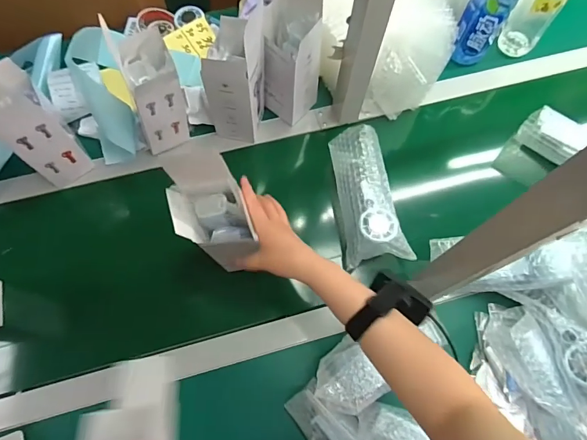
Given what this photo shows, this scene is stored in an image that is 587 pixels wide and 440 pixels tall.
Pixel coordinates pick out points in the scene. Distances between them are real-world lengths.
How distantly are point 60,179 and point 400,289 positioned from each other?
0.558m

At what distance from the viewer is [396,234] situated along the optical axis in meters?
0.589

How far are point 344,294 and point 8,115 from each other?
19.03 inches

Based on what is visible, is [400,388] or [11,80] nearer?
[400,388]

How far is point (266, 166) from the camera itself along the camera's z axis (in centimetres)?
81.3

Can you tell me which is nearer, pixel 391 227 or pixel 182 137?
pixel 391 227

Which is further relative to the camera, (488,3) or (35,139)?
(488,3)

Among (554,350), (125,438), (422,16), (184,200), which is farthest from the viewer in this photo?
(422,16)

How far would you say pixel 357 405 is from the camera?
19.02 inches

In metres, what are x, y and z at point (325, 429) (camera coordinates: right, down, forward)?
(0.040, 0.264, 0.498)

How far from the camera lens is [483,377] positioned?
1.833ft

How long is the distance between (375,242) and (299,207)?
0.564 meters

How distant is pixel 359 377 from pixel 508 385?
0.693ft

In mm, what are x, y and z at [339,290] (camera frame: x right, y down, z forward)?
(50, 78, 438)

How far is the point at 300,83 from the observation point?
633 mm

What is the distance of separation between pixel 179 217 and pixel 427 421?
33.3 cm

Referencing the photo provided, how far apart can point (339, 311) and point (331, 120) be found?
399 millimetres

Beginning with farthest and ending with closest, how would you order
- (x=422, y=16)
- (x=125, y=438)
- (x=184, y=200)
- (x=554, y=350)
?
(x=422, y=16)
(x=554, y=350)
(x=184, y=200)
(x=125, y=438)

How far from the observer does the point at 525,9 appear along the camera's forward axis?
735 millimetres

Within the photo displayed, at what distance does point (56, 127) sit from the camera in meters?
0.564

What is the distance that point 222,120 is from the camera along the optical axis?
658 mm

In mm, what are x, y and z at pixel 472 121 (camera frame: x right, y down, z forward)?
(418, -230, 939)

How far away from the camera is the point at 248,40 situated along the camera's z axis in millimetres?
512
